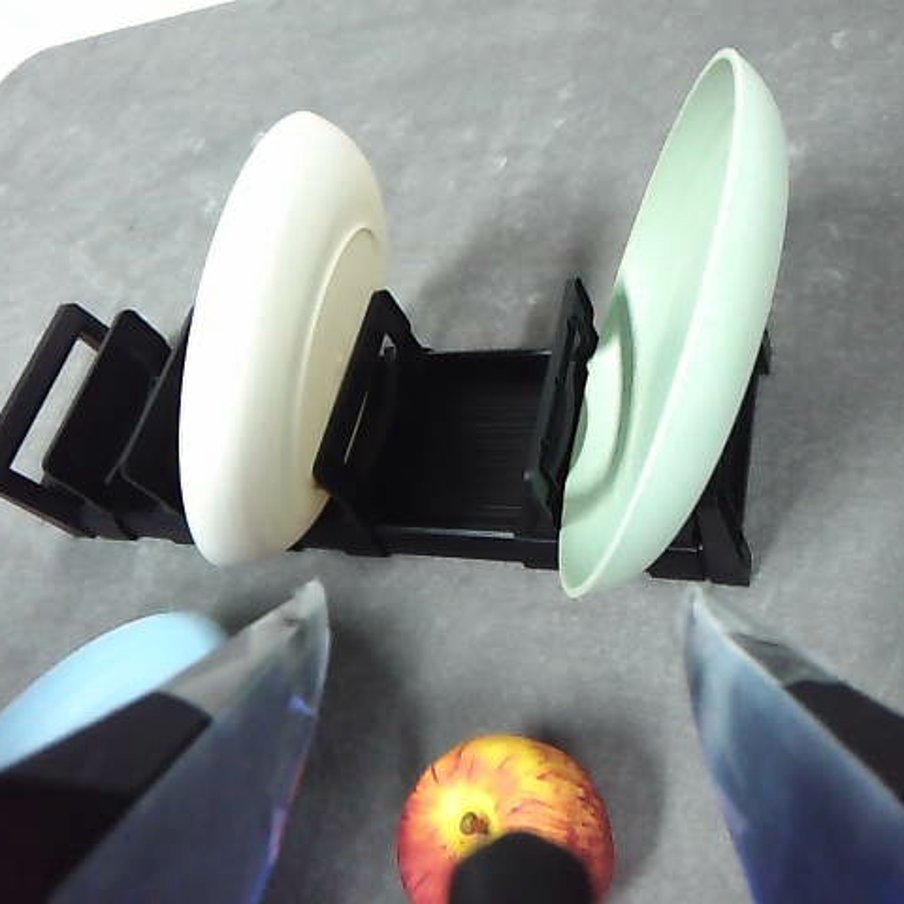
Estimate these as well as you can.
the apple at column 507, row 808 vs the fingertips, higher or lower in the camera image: lower
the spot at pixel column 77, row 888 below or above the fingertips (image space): below
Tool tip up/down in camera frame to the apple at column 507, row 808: down
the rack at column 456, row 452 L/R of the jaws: left
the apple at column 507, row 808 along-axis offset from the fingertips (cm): 10
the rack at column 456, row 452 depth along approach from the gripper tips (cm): 30
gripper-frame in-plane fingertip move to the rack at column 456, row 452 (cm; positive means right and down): -3, 9
